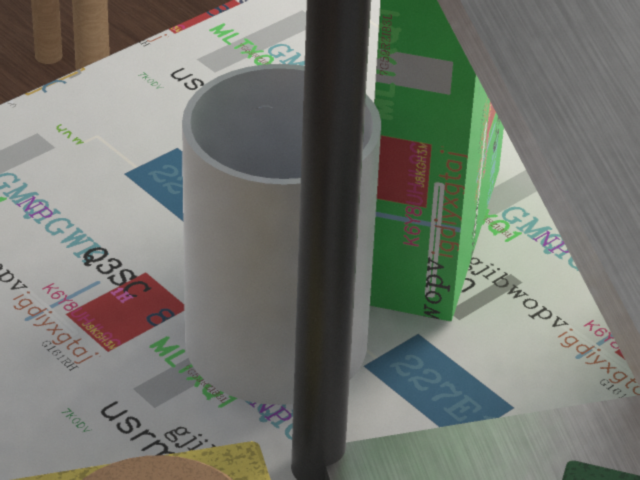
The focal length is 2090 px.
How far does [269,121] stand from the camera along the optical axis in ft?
2.605

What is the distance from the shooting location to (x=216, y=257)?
75.8cm

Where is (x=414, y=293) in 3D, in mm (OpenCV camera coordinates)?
(38, 21, 829)

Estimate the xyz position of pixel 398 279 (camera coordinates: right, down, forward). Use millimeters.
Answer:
(31, 16, 826)

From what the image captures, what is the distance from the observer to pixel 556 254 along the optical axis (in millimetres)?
868

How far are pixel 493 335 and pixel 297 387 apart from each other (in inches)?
4.74

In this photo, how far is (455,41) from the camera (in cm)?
74.8

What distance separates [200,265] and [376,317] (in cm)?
9.6

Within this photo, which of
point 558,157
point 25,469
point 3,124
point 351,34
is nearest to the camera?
point 558,157

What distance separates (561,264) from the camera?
0.864 metres

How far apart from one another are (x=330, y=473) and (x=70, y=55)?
1.450 meters

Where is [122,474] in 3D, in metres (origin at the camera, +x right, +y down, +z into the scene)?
(-0.059, 0.070, 0.622)

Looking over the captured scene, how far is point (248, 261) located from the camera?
2.464 ft

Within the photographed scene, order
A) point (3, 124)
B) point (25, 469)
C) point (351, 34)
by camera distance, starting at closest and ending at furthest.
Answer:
point (351, 34), point (25, 469), point (3, 124)

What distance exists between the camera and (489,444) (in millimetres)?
768

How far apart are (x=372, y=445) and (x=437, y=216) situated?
9.5 centimetres

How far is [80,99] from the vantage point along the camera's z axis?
940 millimetres

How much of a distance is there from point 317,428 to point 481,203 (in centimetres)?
15.8

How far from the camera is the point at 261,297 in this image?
76.1cm

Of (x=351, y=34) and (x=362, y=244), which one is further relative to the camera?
(x=362, y=244)

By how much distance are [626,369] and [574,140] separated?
0.358 metres

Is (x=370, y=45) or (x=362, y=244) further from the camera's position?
(x=370, y=45)

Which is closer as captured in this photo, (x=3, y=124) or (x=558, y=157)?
(x=558, y=157)
